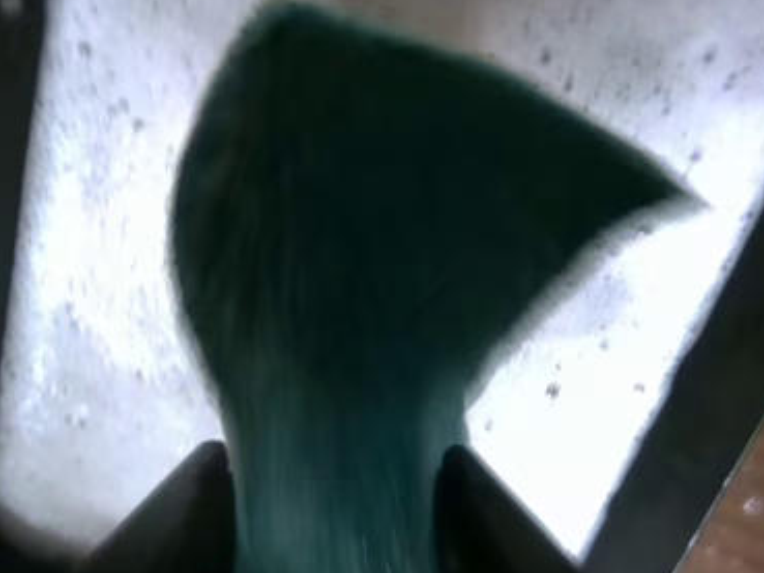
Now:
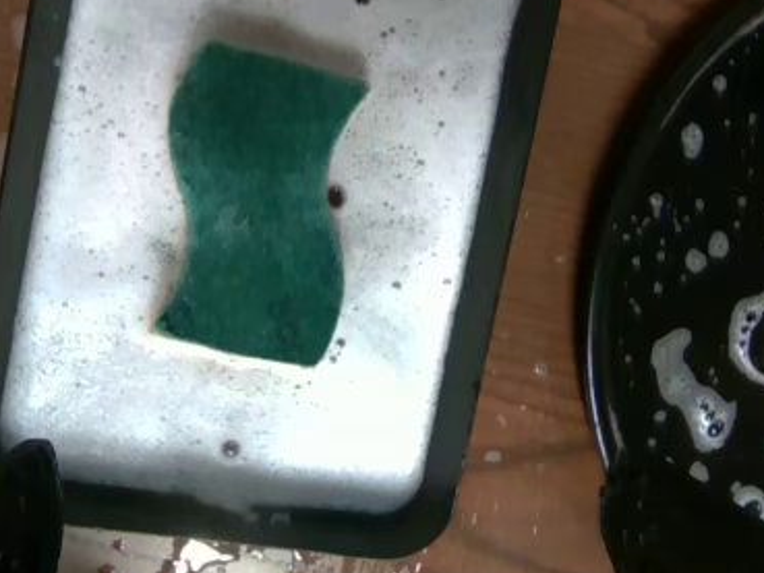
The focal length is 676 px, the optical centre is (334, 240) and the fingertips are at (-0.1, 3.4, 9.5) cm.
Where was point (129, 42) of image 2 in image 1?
out of view
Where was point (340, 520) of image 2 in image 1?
out of view
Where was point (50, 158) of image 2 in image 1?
[35, 160]
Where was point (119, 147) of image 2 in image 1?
[130, 145]
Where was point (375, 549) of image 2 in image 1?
out of view
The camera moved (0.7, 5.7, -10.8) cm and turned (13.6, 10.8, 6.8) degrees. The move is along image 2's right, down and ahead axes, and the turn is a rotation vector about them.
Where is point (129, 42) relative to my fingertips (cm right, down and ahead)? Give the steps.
In image 1: out of view, so can't triangulate
Estimated depth ~ 25.6 cm
Right of the camera = (x - centre x) * depth / focal length = (129 - 334) * 25.6 / 676 = -7.8 cm
Down from the camera = (y - centre y) * depth / focal length = (42 - 240) * 25.6 / 676 = -7.5 cm
From the fingertips = (right, down, depth) - fingertips = (-7.8, -7.5, 25.6) - (-0.1, 3.4, 9.5) = (-7.7, -10.9, 16.1) cm
Between the fingers? no
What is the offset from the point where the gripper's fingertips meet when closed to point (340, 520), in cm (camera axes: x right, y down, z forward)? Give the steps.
In image 1: out of view, so can't triangulate
Estimated depth ~ 28.1 cm
Right of the camera = (x - centre x) * depth / focal length = (340 - 334) * 28.1 / 676 = 0.2 cm
Down from the camera = (y - centre y) * depth / focal length = (520 - 240) * 28.1 / 676 = 11.6 cm
From the fingertips = (right, down, depth) - fingertips = (0.2, 11.6, 28.1) - (-0.1, 3.4, 9.5) = (0.3, 8.2, 18.6) cm
Between the fingers? no
